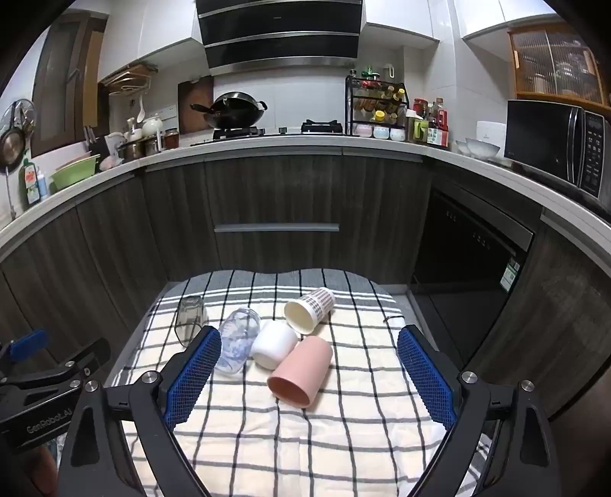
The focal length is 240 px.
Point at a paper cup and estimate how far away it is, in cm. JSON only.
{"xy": [306, 311], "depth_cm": 42.6}
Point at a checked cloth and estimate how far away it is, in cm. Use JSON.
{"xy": [367, 437], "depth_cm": 26.9}
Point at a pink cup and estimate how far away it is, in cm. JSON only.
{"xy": [296, 382], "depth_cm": 29.0}
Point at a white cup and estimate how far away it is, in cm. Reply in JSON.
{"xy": [274, 342], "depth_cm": 36.7}
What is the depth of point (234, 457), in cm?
23.7
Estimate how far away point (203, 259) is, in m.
1.163
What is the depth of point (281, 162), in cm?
90.9
